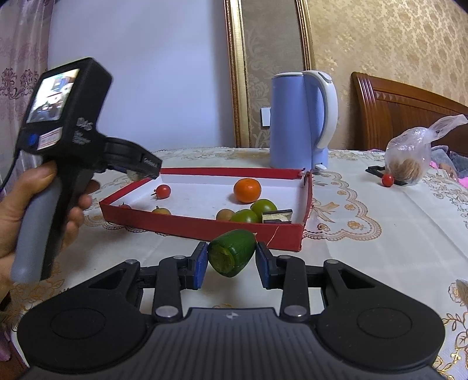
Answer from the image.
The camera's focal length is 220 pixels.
Suppose the gripper picks items starting from the bottom of the frame and working up. Which of the blue kettle near x=304, y=100 or the green chunk near x=230, y=252 does it pick first? Format: JSON
=> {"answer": "the green chunk"}
From the camera's view, which of the two is not the leftmost: the green chunk near x=230, y=252 or the blue kettle near x=304, y=100? Format: JSON
=> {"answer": "the blue kettle"}
